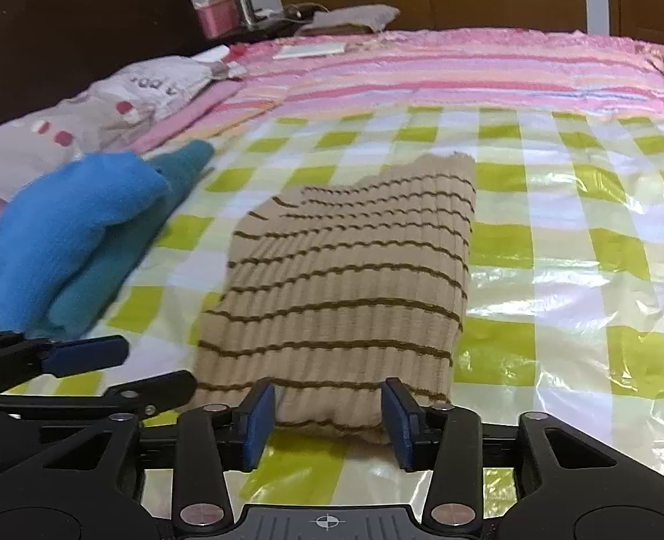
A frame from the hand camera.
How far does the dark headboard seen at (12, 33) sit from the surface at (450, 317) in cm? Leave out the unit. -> 122.7
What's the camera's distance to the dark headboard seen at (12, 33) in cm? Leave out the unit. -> 75.9
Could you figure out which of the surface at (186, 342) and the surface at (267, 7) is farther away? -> surface at (267, 7)
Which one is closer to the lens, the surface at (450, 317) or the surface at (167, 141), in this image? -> surface at (450, 317)
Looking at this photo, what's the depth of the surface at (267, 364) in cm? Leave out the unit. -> 26.0
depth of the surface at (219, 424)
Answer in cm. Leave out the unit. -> 9.1
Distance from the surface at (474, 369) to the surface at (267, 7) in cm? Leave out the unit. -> 241.9
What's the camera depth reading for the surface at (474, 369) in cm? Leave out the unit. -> 27.2
